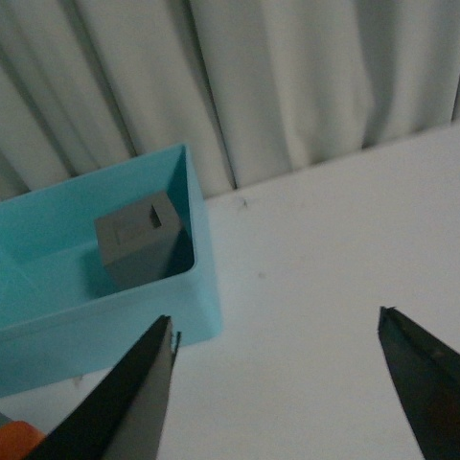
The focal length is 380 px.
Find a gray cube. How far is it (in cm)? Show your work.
Pixel: (144, 240)
Endpoints: (102, 260), (182, 226)
Span in pixels = √((182 - 102)² + (260 - 226)²) = 87 px
Real span ≈ 8.7 cm
Depth = focal length · real span / span in pixels = 380 · 8.7 / 87 = 38.0 cm
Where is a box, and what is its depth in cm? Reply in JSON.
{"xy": [24, 311], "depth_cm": 48.6}
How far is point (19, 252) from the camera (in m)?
0.550
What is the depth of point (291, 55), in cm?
44.0
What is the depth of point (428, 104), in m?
0.514
